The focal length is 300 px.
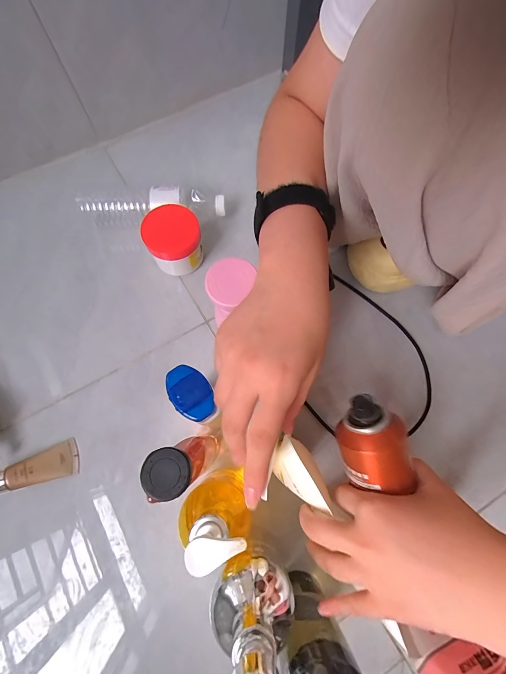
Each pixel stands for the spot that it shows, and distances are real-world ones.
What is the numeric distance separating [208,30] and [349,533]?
30.65 inches

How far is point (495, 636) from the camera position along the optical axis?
0.497 ft

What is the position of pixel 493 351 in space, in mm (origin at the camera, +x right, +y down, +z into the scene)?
(355, 22, 443)

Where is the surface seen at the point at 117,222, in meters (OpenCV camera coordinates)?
(-0.218, -0.184, 0.486)

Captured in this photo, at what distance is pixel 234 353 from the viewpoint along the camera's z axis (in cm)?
19.1

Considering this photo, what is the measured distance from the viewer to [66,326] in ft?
1.48

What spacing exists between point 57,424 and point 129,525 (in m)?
0.16

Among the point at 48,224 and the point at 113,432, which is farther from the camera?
the point at 48,224

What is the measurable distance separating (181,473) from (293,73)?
0.37m

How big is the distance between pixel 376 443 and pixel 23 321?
492 mm

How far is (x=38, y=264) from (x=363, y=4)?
1.649 ft

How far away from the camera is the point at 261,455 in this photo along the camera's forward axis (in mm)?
171

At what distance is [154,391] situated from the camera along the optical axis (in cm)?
41.6

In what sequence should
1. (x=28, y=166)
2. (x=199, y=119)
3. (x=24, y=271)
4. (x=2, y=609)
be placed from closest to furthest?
(x=2, y=609)
(x=24, y=271)
(x=28, y=166)
(x=199, y=119)

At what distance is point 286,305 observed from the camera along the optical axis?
0.20 meters

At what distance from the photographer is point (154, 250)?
413 millimetres

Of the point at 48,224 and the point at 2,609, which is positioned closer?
the point at 2,609

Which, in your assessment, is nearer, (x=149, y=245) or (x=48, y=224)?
(x=149, y=245)

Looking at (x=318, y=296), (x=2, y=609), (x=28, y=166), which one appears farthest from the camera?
(x=28, y=166)

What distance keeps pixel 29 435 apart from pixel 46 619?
207 millimetres

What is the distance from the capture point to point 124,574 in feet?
1.15

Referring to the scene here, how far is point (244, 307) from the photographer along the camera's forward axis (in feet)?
0.70

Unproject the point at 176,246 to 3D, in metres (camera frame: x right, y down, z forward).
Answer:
(-0.106, -0.125, 0.416)
